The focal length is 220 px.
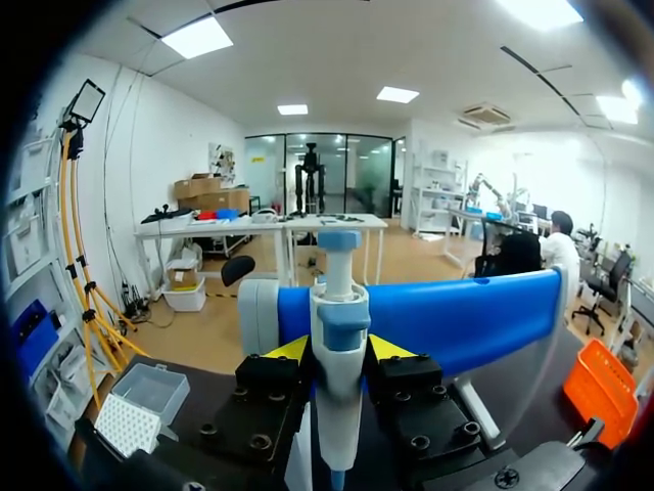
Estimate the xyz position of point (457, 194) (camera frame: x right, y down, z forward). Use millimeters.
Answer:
(2596, -1334, 4078)

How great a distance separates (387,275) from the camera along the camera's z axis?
2.506 metres

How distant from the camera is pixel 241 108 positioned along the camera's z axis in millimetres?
3270

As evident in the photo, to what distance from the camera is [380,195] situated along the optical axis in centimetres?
561.8

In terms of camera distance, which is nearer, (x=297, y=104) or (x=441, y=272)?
(x=441, y=272)

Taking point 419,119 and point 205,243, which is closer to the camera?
point 205,243

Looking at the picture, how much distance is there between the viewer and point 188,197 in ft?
7.855

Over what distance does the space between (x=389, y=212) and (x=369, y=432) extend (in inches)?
227.45

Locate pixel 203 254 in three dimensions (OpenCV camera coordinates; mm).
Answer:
(-1980, -31, 2779)

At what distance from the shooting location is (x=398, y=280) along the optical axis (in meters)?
2.381

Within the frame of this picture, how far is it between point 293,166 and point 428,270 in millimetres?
4333

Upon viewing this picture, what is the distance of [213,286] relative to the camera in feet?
6.800

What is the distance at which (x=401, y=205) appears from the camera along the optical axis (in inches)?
209.91

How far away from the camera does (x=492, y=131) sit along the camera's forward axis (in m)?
3.137

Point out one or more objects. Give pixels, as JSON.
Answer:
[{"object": "tip box", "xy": [138, 410]}]

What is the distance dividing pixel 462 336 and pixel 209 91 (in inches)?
152.77

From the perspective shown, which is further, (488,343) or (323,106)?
(323,106)

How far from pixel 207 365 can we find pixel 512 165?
6.733 meters
